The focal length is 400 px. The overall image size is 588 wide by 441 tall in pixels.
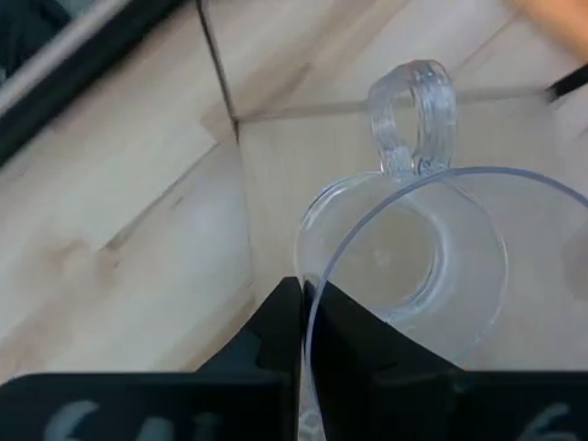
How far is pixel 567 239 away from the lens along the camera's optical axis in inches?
11.58

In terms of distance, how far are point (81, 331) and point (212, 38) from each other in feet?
0.78

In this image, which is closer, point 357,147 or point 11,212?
point 357,147

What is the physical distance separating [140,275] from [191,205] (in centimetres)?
6.3

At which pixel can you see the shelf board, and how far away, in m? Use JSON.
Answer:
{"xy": [272, 195], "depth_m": 0.246}

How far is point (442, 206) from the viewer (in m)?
0.17

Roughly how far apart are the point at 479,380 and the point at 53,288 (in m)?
0.31

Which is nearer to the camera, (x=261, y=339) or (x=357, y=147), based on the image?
(x=261, y=339)

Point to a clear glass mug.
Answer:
[444,256]

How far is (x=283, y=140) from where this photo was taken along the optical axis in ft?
0.82

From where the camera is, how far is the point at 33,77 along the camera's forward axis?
27.0cm

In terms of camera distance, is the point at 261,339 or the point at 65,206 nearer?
the point at 261,339

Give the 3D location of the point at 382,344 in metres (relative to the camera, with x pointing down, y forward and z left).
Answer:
(0.021, 0.068, -0.015)

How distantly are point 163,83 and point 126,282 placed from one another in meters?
0.15

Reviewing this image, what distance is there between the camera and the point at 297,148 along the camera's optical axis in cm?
24.9

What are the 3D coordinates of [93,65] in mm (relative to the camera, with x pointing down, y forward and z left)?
(-112, 276, 145)

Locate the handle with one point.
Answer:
(414, 110)

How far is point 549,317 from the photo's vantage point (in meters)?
0.28

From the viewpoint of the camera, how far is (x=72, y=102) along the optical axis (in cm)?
28.2

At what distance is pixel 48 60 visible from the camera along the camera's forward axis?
10.75 inches
